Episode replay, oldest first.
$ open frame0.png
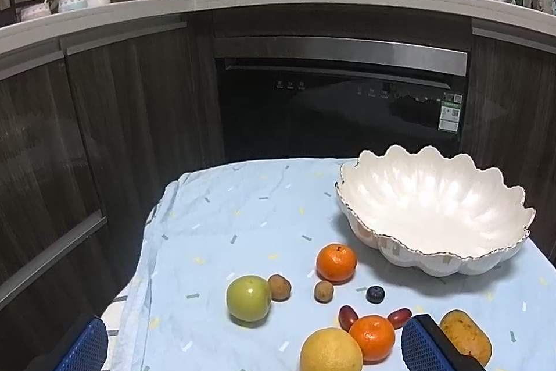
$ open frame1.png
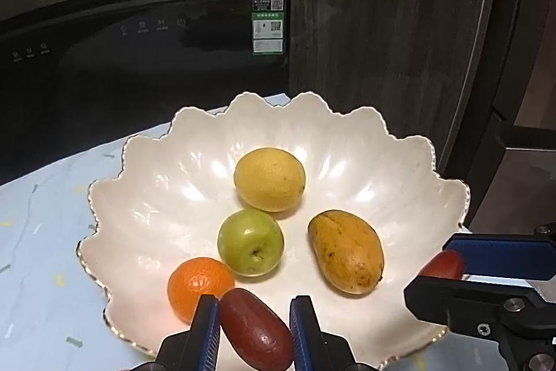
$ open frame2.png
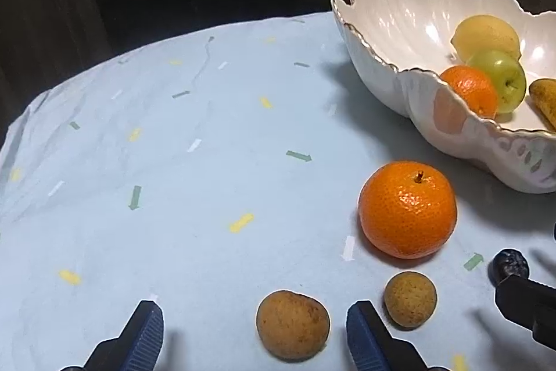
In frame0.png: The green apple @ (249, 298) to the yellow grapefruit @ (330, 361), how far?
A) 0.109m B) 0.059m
A
